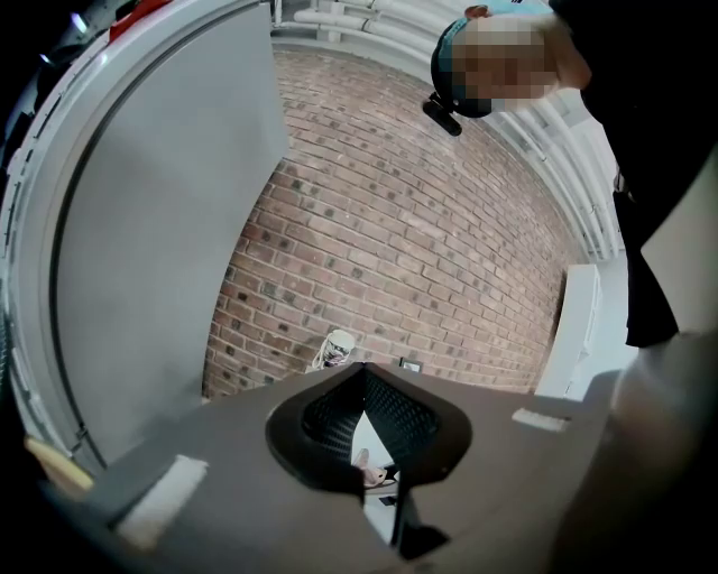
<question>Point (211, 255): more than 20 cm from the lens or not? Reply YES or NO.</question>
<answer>YES</answer>
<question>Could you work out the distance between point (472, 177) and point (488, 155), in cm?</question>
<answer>Roughly 30.0 cm.</answer>
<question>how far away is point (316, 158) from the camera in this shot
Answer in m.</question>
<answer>The depth is 0.574 m.</answer>
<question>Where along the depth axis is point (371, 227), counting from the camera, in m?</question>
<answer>Depth: 0.623 m.</answer>
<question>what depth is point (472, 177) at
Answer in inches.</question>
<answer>Approximately 27.9 in.</answer>
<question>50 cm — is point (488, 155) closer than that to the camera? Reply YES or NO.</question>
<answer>NO</answer>
